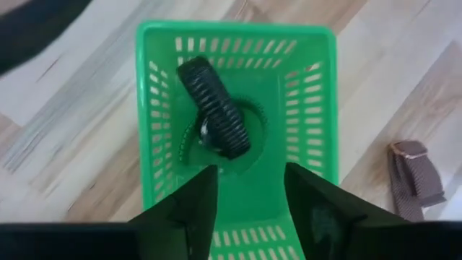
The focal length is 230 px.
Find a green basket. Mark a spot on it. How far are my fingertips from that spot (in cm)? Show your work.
Where the fingertips would meet: pixel (254, 173), depth ≈ 11.0 cm
Green basket: pixel (271, 60), depth ≈ 16.8 cm
Ahead = object depth - fingertip depth = 16.8 - 11.0 = 5.8 cm
Right of the fingertips ≈ 1.8 cm
Down from the fingertips ≈ -7.1 cm
Straight-line distance = √(ahead² + right² + down²) = √(5.8² + 1.8² + (-7.1)²) = 9.3 cm
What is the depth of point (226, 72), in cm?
17.9
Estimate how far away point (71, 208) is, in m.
0.168
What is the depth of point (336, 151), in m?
0.140
